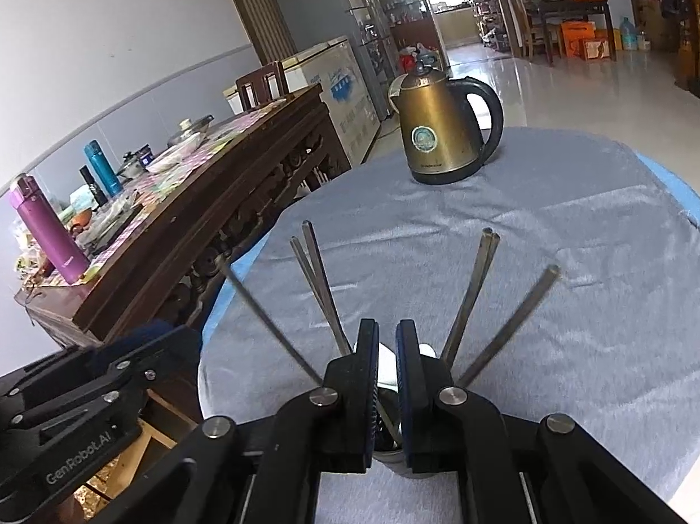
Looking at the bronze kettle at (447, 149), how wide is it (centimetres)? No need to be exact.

roughly 22 cm

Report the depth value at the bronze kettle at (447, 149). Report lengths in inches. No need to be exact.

Maybe 24 in.

